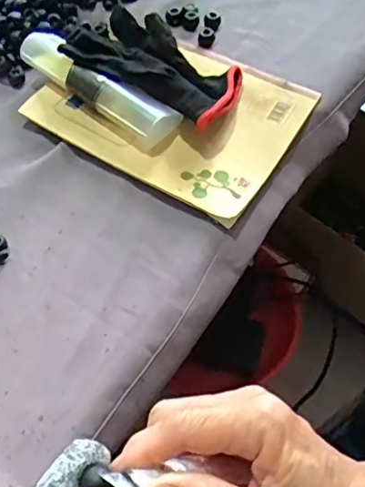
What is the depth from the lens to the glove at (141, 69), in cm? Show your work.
Edge pixels: (78, 27), (234, 105)
Real size parallel to the image plane ≈ 14.3 cm
Size in the image = √((234 − 78)² + (105 − 27)²) = 174 px
Focal length ≈ 580 px
Depth = focal length × real size / size in the image = 580 × 14.3 / 174 = 47.7 cm
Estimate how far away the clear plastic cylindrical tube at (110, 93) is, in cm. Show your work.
Edge pixels: (22, 41), (168, 136)
Real size parallel to the image plane ≈ 14.3 cm
Size in the image = √((168 − 22)² + (136 − 41)²) = 174 px
Depth = focal length × real size / size in the image = 580 × 14.3 / 174 = 47.7 cm
